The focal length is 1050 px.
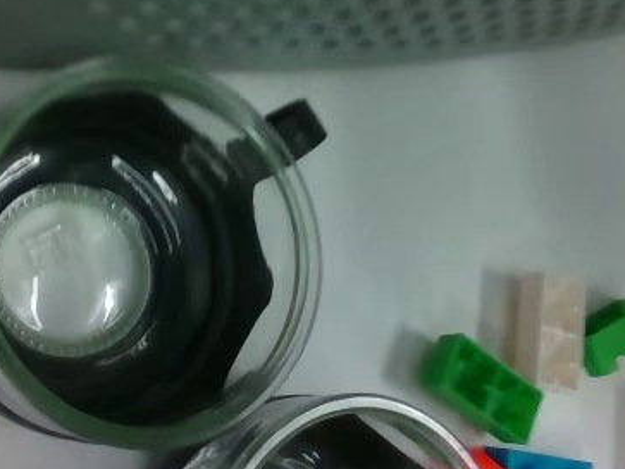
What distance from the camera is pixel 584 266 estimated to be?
0.325 meters

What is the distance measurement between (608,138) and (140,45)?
17.2 centimetres

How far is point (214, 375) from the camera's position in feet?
0.750

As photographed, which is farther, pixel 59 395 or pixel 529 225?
pixel 529 225

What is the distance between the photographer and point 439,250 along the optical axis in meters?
0.296

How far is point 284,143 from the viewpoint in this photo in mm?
229

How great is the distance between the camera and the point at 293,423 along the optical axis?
8.85 inches

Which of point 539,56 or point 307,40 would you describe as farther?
point 539,56

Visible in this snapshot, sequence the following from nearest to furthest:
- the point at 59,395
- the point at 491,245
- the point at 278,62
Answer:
the point at 59,395
the point at 278,62
the point at 491,245

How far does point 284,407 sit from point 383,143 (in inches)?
3.59

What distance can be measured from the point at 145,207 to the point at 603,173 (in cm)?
16.0

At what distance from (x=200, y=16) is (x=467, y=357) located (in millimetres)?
124

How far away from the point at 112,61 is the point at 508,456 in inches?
6.00

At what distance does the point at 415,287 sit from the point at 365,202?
0.027m

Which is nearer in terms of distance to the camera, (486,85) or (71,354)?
(71,354)

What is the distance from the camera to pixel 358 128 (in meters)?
0.288

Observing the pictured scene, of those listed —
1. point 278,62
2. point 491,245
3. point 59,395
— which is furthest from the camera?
point 491,245

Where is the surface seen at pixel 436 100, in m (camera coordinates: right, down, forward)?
(0.036, -0.039, 0.305)

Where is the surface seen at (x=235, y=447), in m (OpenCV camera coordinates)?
(-0.016, 0.045, 0.224)

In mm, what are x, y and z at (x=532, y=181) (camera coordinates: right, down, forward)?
(65, -16, 319)

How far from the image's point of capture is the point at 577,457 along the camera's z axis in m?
0.312

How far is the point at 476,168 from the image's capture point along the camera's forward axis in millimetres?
308

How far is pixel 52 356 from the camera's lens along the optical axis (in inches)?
8.94
